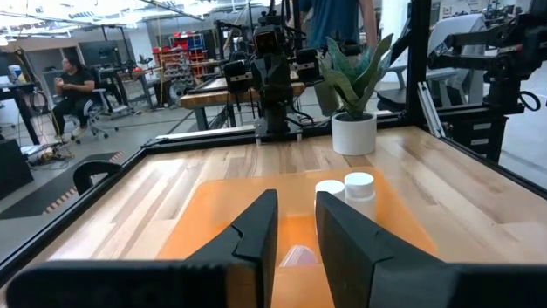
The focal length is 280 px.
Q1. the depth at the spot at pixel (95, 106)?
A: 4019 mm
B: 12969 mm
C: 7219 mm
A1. A: 4019 mm

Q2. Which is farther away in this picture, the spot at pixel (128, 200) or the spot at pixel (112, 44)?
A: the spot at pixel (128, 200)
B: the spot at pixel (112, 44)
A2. B: the spot at pixel (112, 44)

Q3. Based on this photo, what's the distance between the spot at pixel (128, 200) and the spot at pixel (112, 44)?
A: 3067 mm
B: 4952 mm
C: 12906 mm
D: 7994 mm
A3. B: 4952 mm

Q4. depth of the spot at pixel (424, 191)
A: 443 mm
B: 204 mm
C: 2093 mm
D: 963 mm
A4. A: 443 mm

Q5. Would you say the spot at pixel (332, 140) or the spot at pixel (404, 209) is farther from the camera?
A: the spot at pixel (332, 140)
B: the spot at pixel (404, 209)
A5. A: the spot at pixel (332, 140)

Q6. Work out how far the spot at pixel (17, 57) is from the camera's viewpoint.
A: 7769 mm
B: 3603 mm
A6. B: 3603 mm

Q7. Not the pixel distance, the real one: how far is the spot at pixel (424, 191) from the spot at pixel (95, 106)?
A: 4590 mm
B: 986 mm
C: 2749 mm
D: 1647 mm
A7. A: 4590 mm

